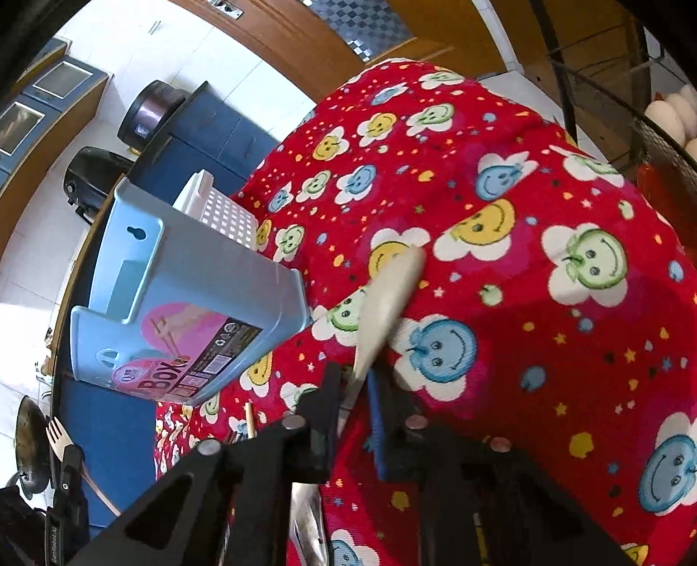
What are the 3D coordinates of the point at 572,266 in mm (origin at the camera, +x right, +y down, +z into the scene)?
(84, -8, 79)

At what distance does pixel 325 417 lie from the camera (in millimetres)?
80

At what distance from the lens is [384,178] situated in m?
0.18

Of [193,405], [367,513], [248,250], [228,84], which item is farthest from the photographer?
[228,84]

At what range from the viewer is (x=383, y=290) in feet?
0.37

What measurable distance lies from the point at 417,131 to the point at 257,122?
131.7cm

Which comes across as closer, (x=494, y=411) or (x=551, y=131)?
(x=494, y=411)

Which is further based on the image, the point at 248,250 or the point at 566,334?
the point at 248,250

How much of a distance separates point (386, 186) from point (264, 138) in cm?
128.5

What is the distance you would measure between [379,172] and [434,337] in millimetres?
126

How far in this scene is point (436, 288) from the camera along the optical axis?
0.11m

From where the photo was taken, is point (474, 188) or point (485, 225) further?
point (474, 188)

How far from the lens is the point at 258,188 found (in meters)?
0.30

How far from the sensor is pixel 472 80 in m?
0.16

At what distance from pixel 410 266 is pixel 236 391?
0.15 m

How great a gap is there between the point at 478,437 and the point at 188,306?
145mm

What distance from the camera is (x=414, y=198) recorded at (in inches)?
5.81

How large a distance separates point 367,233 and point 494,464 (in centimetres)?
13.5

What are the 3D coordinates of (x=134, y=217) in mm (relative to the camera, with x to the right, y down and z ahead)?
(-133, -43, 131)

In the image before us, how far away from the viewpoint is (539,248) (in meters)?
0.09

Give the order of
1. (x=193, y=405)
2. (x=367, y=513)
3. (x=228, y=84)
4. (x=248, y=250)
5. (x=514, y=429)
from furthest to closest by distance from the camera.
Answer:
1. (x=228, y=84)
2. (x=193, y=405)
3. (x=248, y=250)
4. (x=367, y=513)
5. (x=514, y=429)

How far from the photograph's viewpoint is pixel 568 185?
8.4cm

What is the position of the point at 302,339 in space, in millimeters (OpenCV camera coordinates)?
(-24, 30, 144)
